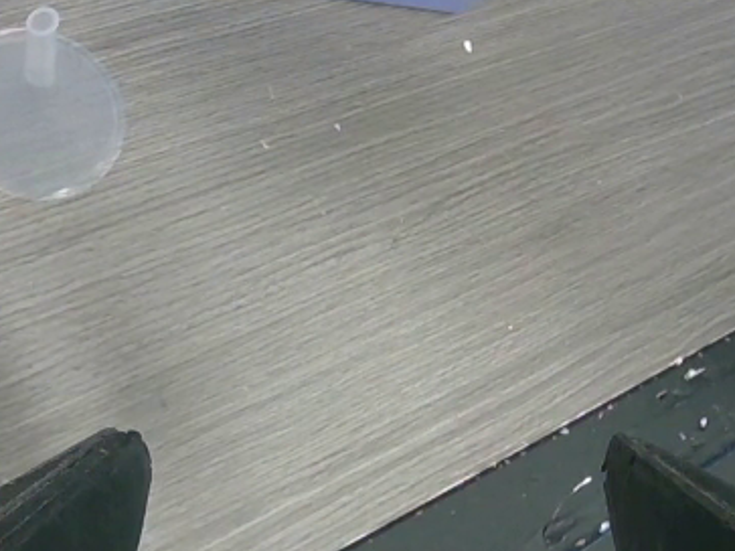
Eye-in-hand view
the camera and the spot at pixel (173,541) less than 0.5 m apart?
yes
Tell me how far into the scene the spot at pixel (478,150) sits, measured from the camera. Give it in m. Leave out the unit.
0.384
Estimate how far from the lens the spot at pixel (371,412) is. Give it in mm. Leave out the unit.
352
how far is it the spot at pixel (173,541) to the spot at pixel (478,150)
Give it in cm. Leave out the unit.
22.3
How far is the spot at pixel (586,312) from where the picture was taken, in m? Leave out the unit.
0.403
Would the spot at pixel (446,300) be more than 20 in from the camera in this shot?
no
